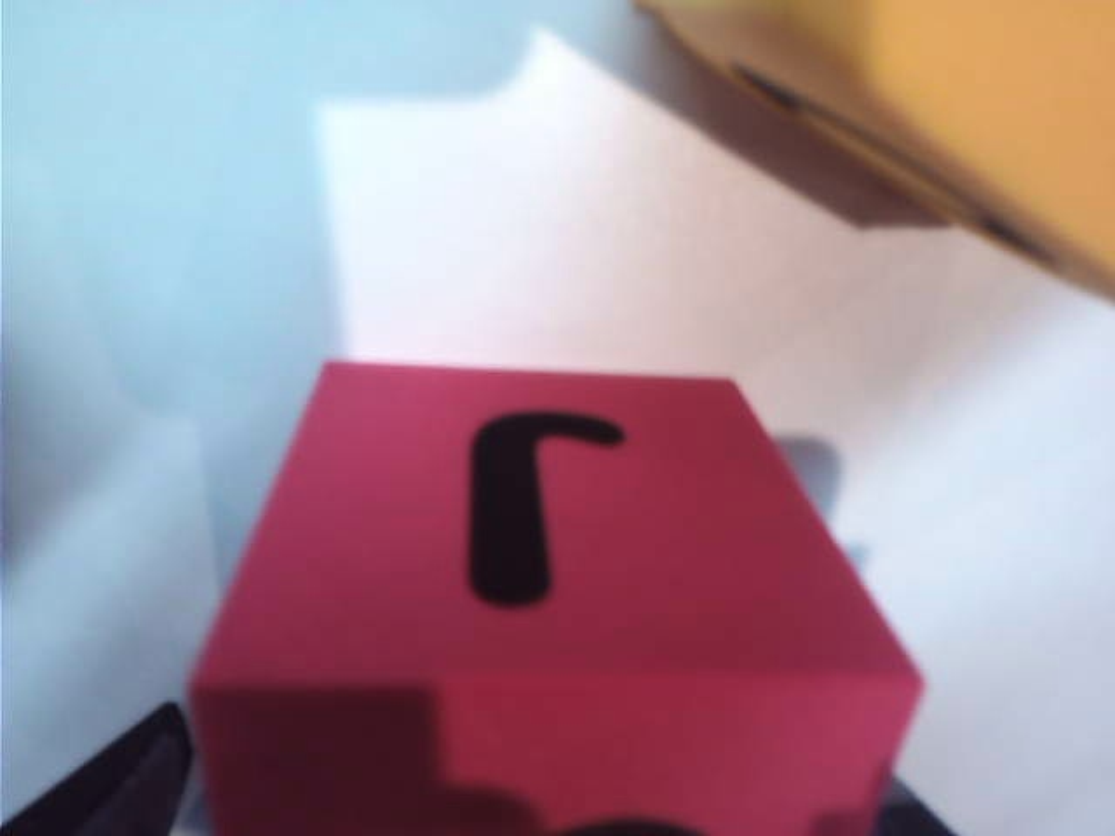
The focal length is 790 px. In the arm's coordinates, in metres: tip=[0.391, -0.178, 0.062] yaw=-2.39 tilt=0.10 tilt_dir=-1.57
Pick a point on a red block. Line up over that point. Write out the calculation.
Red block: pixel (446, 653)
Spot straight below the gripper: (499, 625)
Offset right in the image ~ -0.002 m
Offset up in the image ~ 0.037 m, after correcting for the viewing angle (in raw pixels, the point is below the landing spot)
Image right, in the arm's axes = (cos(yaw), sin(yaw)) = (cos(-2.39), sin(-2.39)) = (-0.731, -0.683)
Image up, in the arm's axes = (-sin(yaw), cos(yaw)) = (0.683, -0.731)
Move = offset right * image right + offset up * image up = -0.002 * (-0.731, -0.683) + 0.037 * (0.683, -0.731) = (0.027, -0.026) m
Goal = tip + move = (0.391, -0.178) + (0.027, -0.026) = (0.418, -0.204) m
Length of the move = sqrt(0.027**2 + (-0.026)**2) = 0.037 m
Lined up before the move (within 0.02 m)? 0.037 >= 0.02, so no
